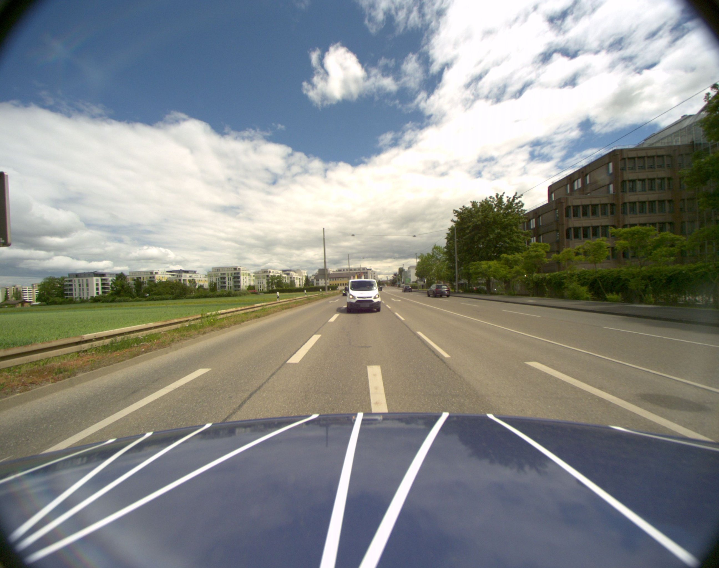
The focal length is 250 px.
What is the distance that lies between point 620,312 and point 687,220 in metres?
39.8

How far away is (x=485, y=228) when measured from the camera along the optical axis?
38.8 metres

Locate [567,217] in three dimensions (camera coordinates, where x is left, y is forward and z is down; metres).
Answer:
(-28.60, 35.00, -9.55)

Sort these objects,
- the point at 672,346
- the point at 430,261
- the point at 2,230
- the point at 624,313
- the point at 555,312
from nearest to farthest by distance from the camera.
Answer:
the point at 2,230 → the point at 672,346 → the point at 624,313 → the point at 555,312 → the point at 430,261

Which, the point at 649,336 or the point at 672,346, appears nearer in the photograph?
the point at 672,346

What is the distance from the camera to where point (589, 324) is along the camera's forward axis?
32.3 ft

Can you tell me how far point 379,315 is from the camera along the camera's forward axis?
13938mm

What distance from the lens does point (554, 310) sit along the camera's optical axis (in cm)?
1462

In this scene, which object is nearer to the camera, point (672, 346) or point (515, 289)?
point (672, 346)

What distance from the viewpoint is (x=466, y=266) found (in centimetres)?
3694

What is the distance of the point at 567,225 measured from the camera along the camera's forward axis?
3485 centimetres

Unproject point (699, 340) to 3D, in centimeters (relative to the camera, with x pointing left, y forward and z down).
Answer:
(-934, 697, 148)

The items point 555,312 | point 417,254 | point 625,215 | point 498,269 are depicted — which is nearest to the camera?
point 555,312

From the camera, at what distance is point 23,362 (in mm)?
4223

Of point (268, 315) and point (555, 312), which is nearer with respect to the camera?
point (268, 315)

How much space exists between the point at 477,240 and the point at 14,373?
41873 mm

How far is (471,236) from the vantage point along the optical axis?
3762 centimetres

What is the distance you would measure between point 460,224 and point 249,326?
3828cm

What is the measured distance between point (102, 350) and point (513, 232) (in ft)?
138

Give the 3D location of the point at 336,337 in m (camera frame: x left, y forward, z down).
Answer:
(0.81, 8.31, 1.67)

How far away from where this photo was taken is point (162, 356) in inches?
237

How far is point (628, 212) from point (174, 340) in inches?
2017

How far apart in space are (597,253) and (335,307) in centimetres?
1806
